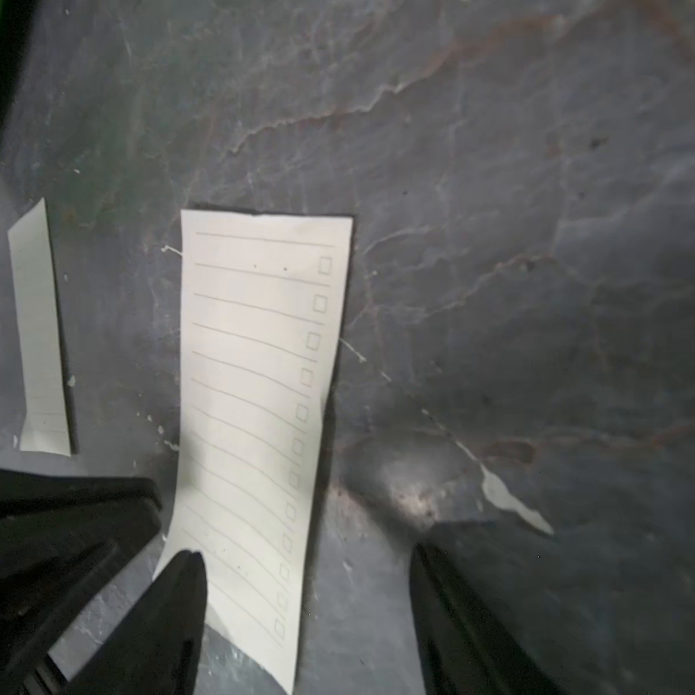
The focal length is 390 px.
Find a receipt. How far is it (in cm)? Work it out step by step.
Location: (263, 276)
Opposite edges: (238, 647), (267, 215)
Apparent span = √((267 - 238)² + (647 - 215)²) = 433 px
Real span ≈ 14.2 cm
Depth = focal length · real span / apparent span = 390 · 14.2 / 433 = 12.8 cm
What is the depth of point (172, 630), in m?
0.076
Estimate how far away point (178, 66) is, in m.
0.142
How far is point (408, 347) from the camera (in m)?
0.095
